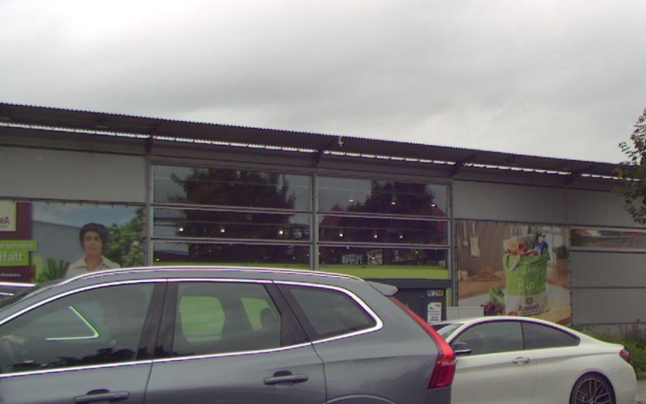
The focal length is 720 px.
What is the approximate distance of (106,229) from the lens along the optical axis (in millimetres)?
15382

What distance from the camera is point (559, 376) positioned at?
801 cm

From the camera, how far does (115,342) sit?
4036mm

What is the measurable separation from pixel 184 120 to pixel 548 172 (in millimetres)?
9892

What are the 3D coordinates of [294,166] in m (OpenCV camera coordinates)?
(-0.64, -0.78, 16.94)

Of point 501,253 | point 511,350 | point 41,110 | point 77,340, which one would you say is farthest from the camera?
point 501,253

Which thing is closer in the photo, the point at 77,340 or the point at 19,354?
the point at 19,354

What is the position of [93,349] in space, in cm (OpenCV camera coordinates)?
(-126, 79, 408)

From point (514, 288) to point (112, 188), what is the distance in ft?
33.9

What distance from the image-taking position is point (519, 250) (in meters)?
19.0

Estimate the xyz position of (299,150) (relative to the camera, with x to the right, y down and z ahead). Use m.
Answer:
(-0.51, -1.12, 16.90)

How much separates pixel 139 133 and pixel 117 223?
1.86m

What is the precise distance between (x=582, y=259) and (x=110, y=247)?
1262 centimetres

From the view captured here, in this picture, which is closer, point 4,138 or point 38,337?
point 38,337

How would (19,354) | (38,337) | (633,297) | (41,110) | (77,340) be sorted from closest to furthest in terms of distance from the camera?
(19,354) → (38,337) → (77,340) → (41,110) → (633,297)

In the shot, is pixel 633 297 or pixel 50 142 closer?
pixel 50 142

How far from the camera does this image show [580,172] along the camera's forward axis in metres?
20.0

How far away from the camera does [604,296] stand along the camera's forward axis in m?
20.0

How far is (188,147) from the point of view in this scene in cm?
1624

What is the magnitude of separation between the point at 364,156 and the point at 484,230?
12.6ft

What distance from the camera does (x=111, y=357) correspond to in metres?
4.01

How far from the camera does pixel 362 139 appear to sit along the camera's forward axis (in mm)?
16639

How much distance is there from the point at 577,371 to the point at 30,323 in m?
6.34
